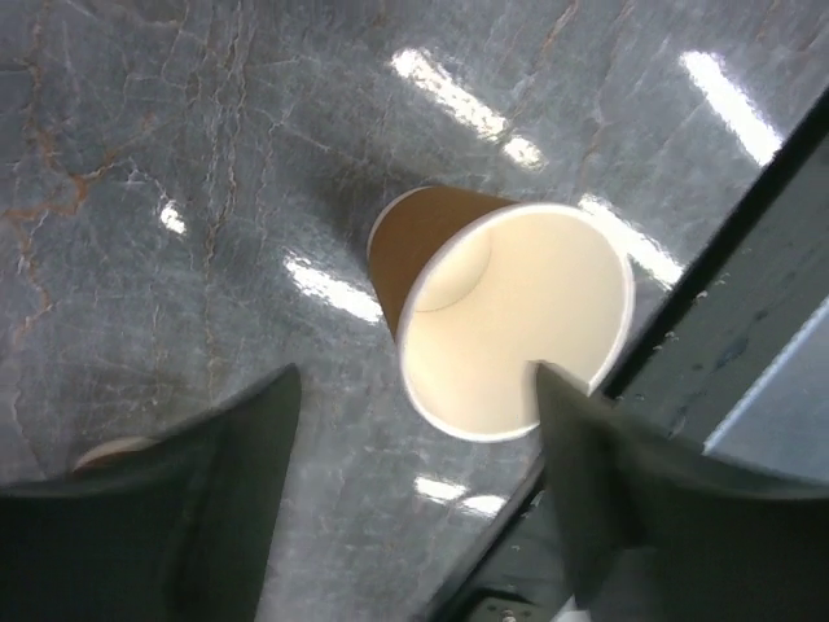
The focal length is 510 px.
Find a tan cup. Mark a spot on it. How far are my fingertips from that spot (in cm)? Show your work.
Where the fingertips would meet: at (416, 376), depth ≈ 14.9 cm
Tan cup: at (494, 285), depth ≈ 25.0 cm
Ahead = object depth - fingertip depth = 25.0 - 14.9 = 10.1 cm
Right of the fingertips ≈ 3.7 cm
Down from the fingertips ≈ -3.2 cm
Distance = sqrt(ahead^2 + right^2 + down^2) = sqrt(10.1^2 + 3.7^2 + (-3.2)^2) = 11.2 cm
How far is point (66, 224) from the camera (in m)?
0.192
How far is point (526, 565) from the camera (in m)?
0.391
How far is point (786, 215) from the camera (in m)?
0.324
